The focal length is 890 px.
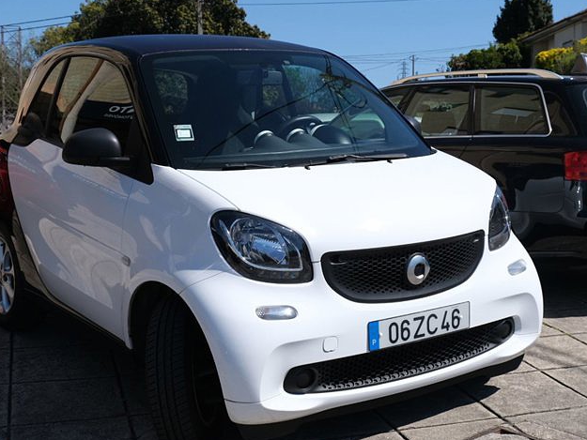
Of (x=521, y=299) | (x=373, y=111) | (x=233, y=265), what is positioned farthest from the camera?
(x=373, y=111)

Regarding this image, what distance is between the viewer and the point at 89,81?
178 inches

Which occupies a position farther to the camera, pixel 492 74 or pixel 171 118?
pixel 492 74

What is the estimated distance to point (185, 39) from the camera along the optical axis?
14.9ft

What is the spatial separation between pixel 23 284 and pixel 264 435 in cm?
225

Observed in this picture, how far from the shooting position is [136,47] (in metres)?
4.31

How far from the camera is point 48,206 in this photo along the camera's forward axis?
14.8ft

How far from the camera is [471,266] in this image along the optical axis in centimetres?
371

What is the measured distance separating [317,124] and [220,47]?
0.65 meters

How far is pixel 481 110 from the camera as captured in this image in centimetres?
664

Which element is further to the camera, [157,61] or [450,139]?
[450,139]

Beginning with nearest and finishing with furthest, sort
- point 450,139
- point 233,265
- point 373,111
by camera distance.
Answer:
point 233,265 → point 373,111 → point 450,139

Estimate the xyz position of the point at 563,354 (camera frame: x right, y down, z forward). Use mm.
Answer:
(1471, 733, 4882)

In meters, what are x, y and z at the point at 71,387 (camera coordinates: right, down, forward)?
(-1.07, 0.81, 4.32)

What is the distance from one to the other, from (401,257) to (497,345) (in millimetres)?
714

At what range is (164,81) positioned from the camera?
409 cm

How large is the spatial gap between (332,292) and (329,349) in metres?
0.21

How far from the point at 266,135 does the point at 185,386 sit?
4.14 ft

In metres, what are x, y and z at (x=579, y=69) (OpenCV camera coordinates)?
(2.23, -1.17, 6.96)

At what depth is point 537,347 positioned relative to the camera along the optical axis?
501 centimetres

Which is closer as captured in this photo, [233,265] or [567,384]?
[233,265]

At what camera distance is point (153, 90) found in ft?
13.2

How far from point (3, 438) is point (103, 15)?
176 feet
